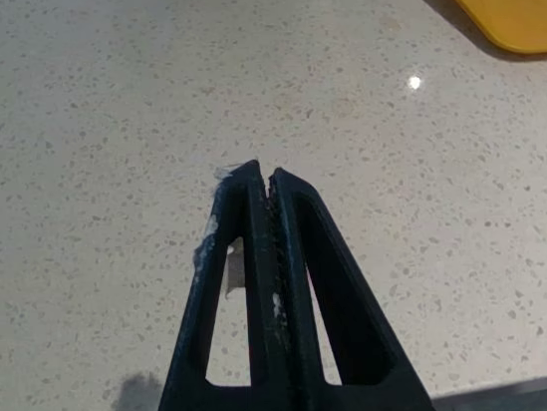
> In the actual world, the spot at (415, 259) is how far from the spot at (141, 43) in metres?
0.227
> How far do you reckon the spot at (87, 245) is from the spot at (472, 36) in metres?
0.292
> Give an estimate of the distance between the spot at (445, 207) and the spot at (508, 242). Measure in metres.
0.039
